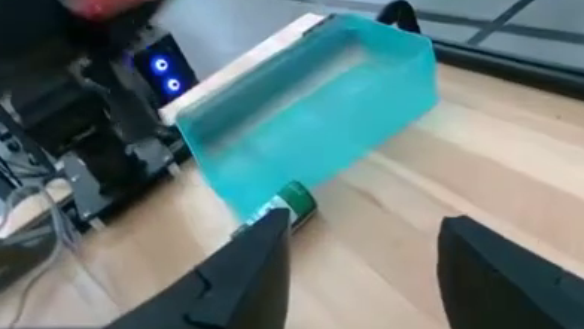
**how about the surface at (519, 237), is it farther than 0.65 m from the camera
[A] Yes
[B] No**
[B]

